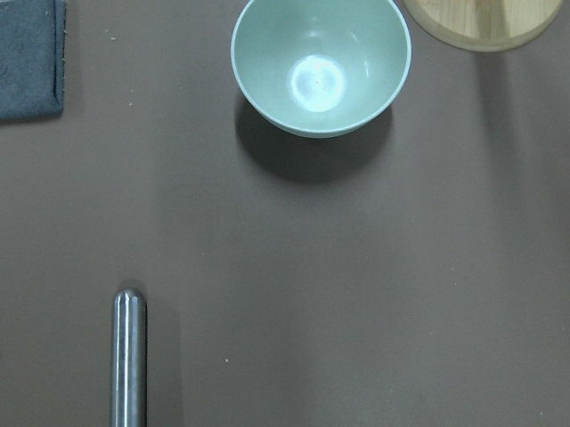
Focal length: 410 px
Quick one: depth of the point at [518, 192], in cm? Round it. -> 34 cm
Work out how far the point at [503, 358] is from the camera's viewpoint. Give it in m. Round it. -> 0.31 m
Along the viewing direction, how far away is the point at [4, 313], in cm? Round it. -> 33 cm
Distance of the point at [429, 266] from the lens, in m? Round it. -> 0.33 m
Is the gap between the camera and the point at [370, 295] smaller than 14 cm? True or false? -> false
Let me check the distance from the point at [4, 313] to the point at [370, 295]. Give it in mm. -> 296 mm
